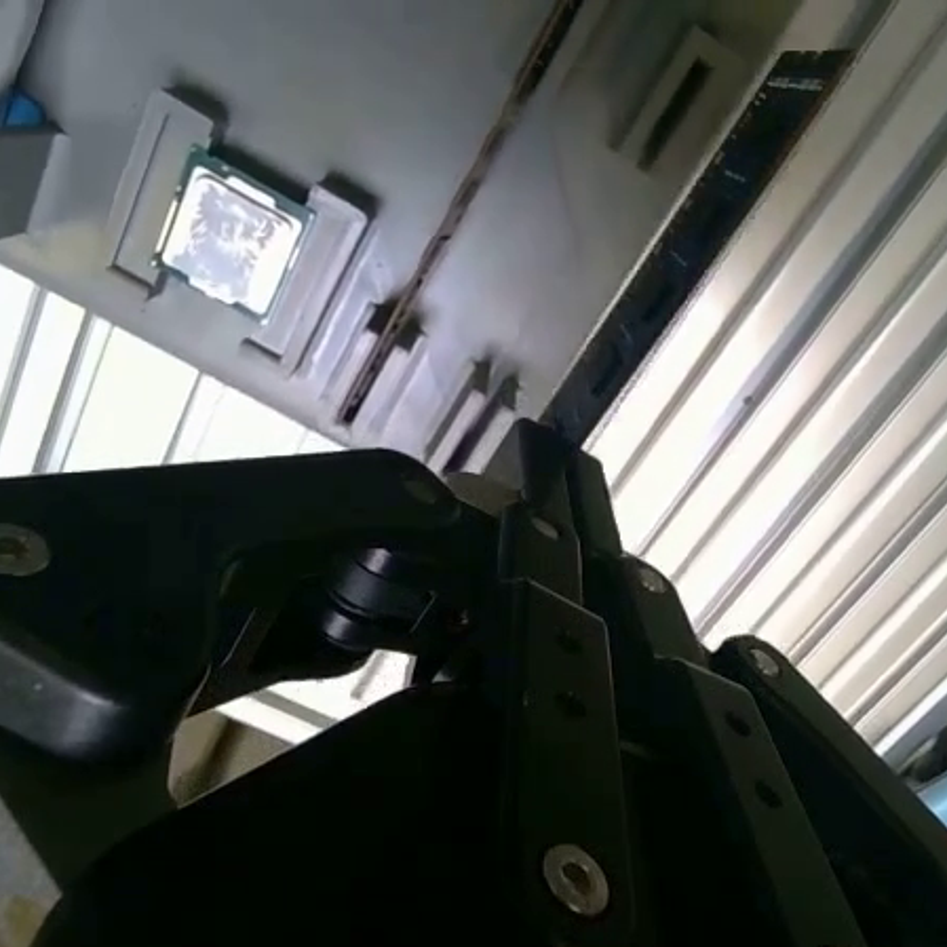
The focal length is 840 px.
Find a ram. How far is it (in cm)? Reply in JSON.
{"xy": [709, 235], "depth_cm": 14.3}
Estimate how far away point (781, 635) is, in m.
0.316
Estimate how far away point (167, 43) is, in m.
0.221
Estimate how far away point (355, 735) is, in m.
0.078
